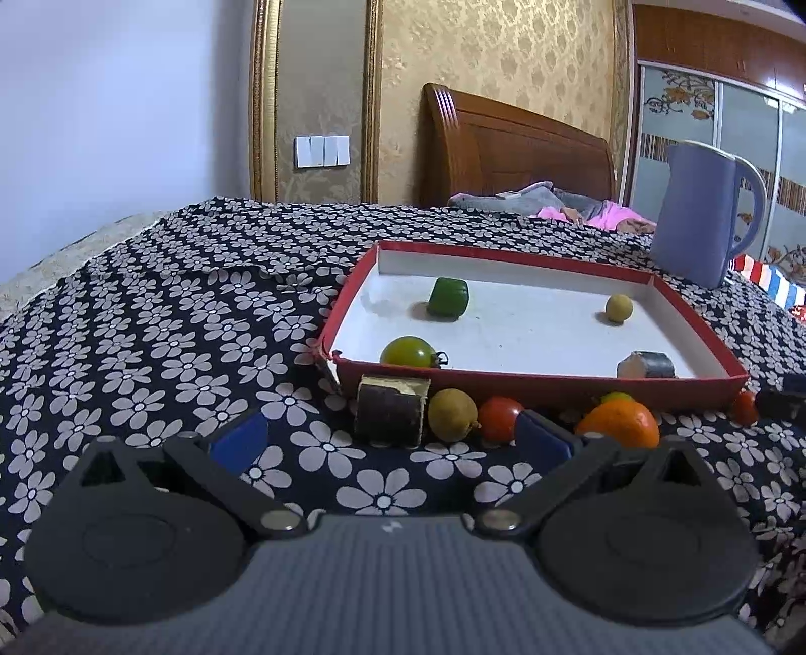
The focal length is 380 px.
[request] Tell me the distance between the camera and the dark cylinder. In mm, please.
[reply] 201 millimeters
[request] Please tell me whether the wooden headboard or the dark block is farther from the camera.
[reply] the wooden headboard
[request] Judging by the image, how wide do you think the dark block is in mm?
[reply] 33 millimeters
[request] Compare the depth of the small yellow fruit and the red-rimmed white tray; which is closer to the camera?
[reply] the red-rimmed white tray
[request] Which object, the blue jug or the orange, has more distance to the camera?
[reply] the blue jug
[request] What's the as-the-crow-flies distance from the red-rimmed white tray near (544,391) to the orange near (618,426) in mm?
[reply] 55 millimeters
